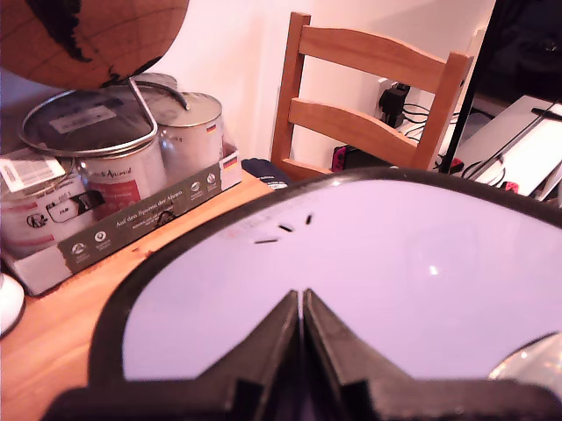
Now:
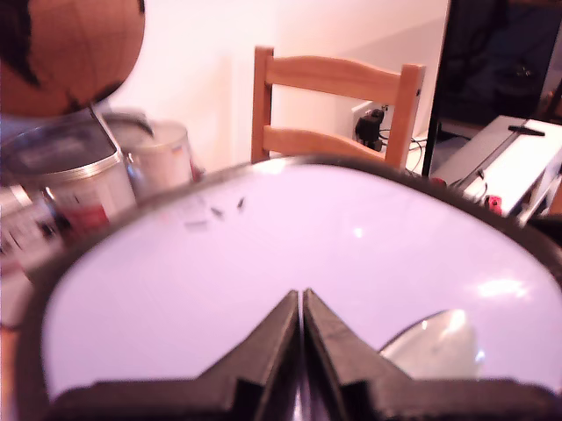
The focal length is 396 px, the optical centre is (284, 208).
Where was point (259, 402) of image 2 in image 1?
on the gripper
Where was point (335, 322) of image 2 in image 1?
on the gripper
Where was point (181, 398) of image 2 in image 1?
on the gripper
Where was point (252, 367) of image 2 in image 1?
on the gripper
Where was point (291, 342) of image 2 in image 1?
on the gripper
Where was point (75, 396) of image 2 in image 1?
on the gripper
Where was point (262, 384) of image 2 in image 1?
on the gripper
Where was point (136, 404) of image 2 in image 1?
on the gripper
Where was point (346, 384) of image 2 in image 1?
on the gripper
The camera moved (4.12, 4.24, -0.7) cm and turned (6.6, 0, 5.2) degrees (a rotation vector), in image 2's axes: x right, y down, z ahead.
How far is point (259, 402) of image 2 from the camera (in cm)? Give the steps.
Match in image 1: it moves with the camera, so can't triangulate
Depth by eye ≈ 7.1 cm
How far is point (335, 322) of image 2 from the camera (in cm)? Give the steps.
Match in image 1: it moves with the camera, so can't triangulate
Depth by eye ≈ 10.5 cm
